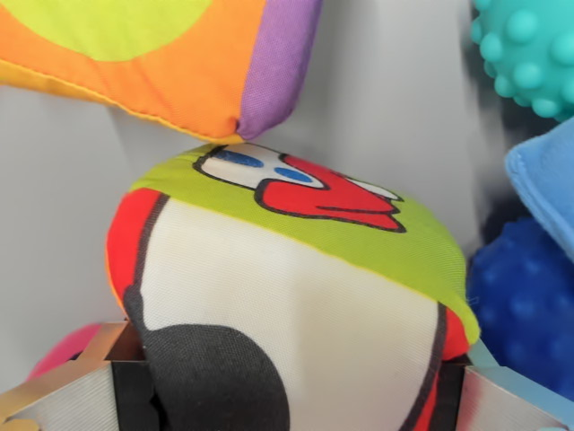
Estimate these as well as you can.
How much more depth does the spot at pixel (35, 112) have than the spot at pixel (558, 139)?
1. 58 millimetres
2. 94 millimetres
1. 58 millimetres
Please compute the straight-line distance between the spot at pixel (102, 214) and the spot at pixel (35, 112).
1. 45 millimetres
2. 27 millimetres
1. 45 millimetres
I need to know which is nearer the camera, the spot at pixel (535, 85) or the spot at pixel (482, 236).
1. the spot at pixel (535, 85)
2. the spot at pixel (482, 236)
1. the spot at pixel (535, 85)
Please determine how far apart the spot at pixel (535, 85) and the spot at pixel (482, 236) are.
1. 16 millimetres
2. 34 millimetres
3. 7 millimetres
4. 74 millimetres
4. 74 millimetres
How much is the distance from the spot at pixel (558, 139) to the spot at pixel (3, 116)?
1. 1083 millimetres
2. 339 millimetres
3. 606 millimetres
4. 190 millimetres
4. 190 millimetres
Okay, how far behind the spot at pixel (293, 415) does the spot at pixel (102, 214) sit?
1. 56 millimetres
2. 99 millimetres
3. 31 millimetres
2. 99 millimetres
